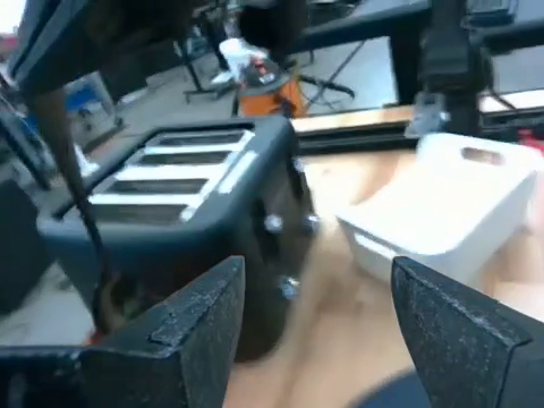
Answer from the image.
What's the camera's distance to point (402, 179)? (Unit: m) 0.449 metres
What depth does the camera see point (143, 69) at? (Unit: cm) 567.8 centimetres
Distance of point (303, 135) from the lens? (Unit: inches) 30.1 inches
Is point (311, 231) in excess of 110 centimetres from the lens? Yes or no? no
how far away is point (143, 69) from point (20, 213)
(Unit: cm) 394.1 centimetres
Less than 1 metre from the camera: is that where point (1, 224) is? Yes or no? no
